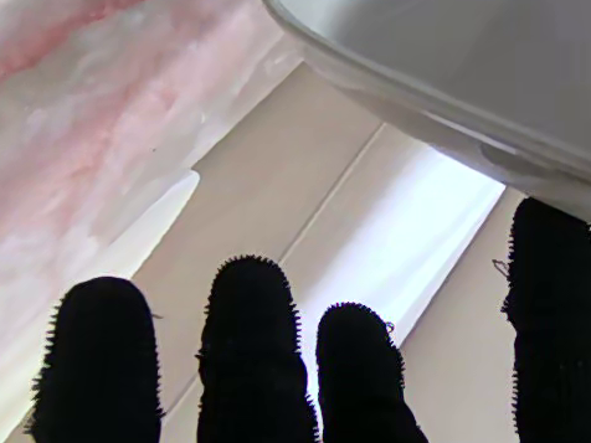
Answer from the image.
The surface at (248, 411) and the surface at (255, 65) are 30.5 cm apart.
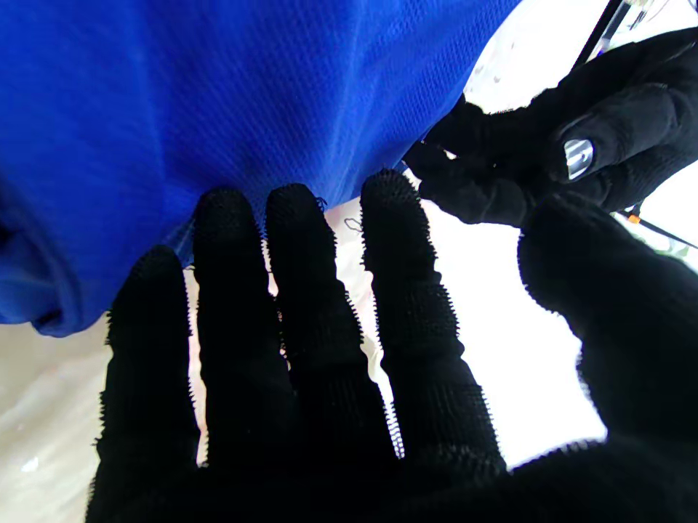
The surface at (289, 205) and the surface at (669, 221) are 134.7 cm apart.
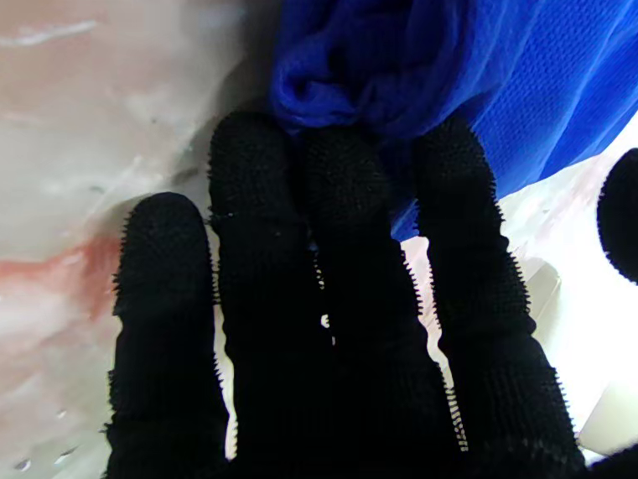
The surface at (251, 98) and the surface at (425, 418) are 8.4 cm apart.
